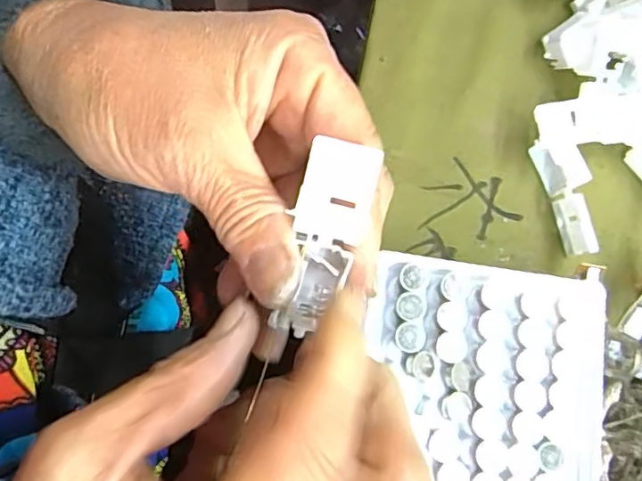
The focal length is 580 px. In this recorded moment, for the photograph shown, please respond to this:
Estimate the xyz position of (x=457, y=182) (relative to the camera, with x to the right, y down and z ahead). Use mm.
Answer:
(64, -27, 272)

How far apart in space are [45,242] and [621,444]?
234 mm

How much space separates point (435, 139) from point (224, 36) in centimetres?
13.4

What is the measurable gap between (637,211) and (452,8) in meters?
0.133

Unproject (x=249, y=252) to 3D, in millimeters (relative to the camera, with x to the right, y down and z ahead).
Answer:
(-20, 3, 162)

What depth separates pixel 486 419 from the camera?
0.216 meters

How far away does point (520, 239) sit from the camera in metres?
0.269

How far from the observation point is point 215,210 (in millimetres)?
166

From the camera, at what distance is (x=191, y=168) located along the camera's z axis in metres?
0.162

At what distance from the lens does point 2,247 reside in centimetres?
18.5

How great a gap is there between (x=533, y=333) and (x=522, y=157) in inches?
3.60

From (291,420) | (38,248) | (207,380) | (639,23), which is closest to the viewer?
(291,420)

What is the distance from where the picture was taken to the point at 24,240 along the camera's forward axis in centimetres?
19.6

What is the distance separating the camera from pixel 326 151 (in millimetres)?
159

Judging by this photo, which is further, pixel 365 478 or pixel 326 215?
pixel 326 215

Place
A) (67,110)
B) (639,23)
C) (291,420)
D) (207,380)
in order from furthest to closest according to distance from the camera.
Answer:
(639,23) > (67,110) > (207,380) > (291,420)

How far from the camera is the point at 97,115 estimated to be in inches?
6.51

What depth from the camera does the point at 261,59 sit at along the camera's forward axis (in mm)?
170

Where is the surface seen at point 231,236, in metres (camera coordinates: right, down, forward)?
(-0.025, -0.001, 0.165)

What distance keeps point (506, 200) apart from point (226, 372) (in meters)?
0.172

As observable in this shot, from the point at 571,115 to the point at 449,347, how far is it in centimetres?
12.1

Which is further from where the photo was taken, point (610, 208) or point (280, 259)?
point (610, 208)

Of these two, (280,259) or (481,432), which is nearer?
(280,259)
